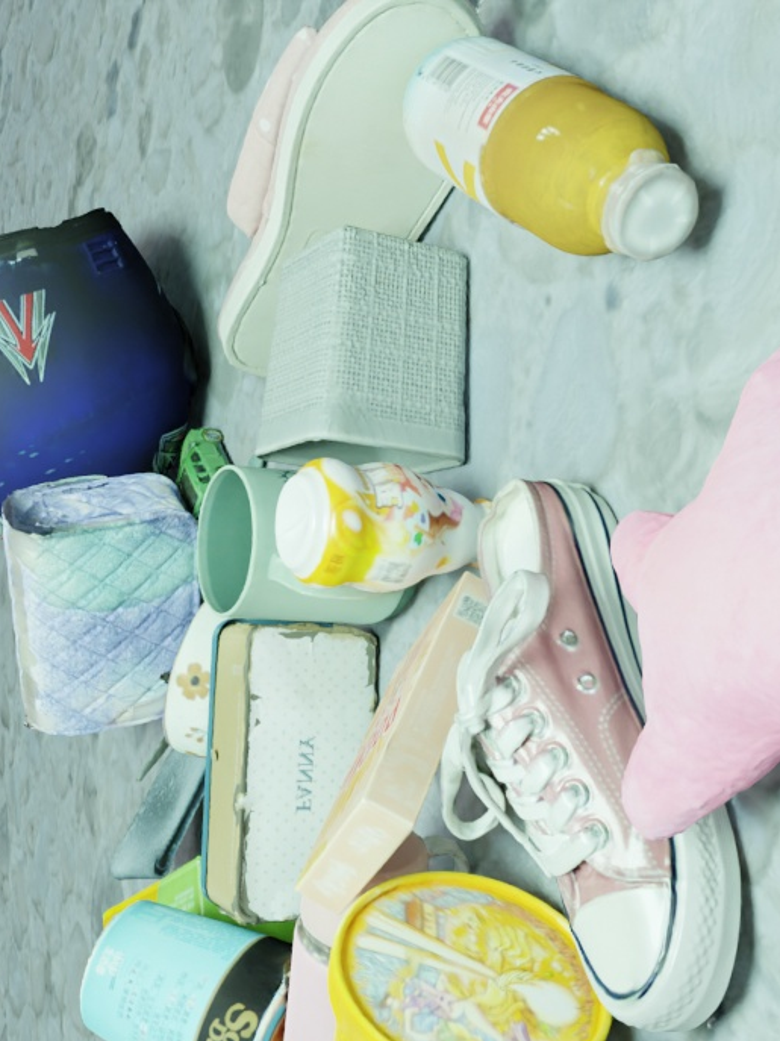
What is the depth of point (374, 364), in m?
0.695
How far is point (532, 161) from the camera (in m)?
0.577
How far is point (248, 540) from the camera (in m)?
0.707
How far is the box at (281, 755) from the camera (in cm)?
79.7
